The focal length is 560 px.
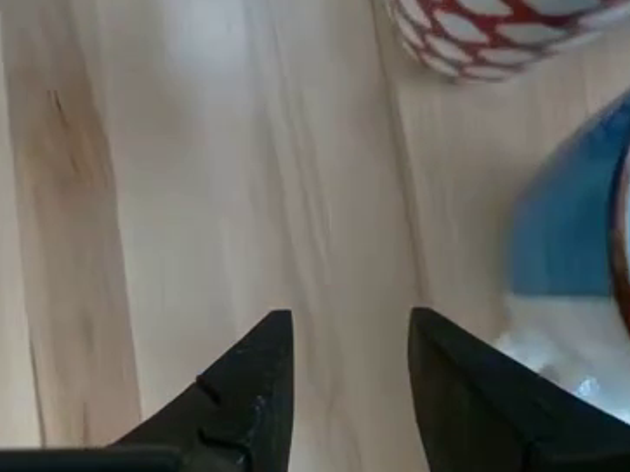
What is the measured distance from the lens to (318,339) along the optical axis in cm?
23.8

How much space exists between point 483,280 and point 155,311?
0.133m

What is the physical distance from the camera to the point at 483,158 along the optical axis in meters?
0.201

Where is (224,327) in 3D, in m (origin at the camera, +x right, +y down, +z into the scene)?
(-0.038, 0.039, 0.237)

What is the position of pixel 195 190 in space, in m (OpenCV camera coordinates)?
(-0.052, -0.020, 0.243)

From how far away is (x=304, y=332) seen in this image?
23.8 centimetres

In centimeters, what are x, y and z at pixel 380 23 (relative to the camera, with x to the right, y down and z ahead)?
(2.9, -9.5, 25.2)

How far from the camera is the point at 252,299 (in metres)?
0.239

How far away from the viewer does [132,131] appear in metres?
0.245

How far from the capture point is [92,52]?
0.812 feet

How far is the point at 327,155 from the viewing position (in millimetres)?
245

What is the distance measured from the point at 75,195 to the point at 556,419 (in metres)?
0.223

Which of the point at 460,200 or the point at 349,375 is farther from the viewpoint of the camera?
the point at 349,375

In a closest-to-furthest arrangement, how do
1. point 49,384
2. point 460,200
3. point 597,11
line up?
1. point 597,11
2. point 460,200
3. point 49,384

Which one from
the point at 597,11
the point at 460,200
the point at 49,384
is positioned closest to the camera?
the point at 597,11

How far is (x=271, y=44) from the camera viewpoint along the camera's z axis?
0.250 m

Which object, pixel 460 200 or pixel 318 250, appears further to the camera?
pixel 318 250

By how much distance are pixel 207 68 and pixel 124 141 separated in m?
0.049

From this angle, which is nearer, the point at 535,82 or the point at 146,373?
the point at 535,82

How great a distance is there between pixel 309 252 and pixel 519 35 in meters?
0.125

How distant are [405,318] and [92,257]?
0.445ft

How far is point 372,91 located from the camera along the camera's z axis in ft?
0.816

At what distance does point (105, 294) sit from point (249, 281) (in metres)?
0.062
